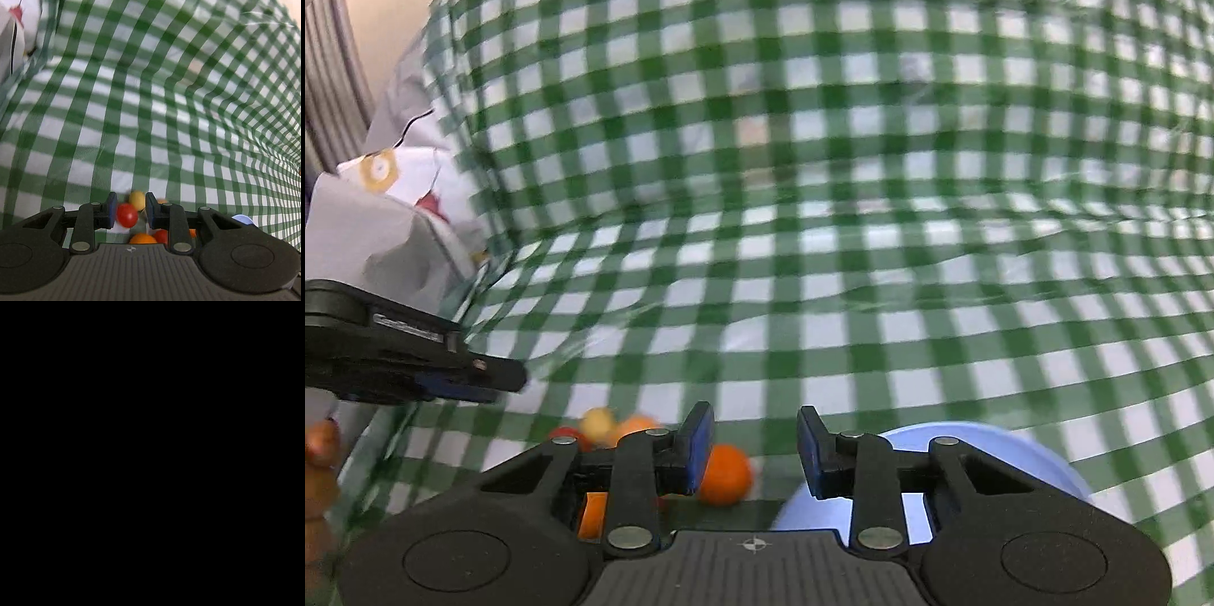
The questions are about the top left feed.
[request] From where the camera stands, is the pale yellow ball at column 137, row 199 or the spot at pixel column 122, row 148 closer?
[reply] pale yellow ball at column 137, row 199
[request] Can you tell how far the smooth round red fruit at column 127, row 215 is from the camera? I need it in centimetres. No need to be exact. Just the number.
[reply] 20
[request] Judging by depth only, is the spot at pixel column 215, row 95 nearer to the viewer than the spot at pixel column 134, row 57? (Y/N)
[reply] N
